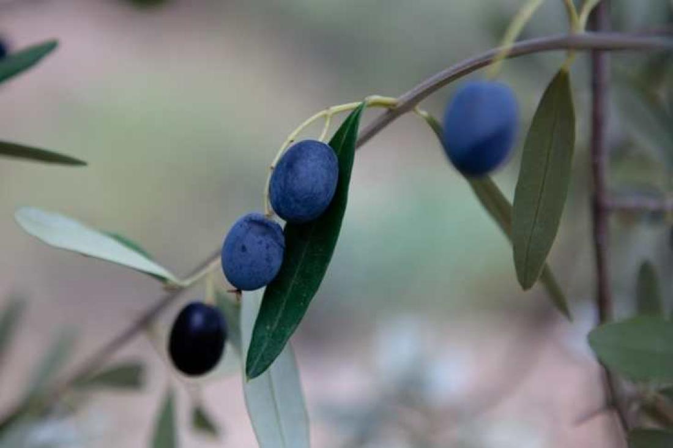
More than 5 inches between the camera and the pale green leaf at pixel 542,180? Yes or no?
Yes
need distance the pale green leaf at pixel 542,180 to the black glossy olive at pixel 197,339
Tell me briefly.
Around 3 inches.
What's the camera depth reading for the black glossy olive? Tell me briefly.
Roughly 12 inches.
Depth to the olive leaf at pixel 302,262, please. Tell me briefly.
About 11 inches.
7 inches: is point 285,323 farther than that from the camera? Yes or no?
Yes
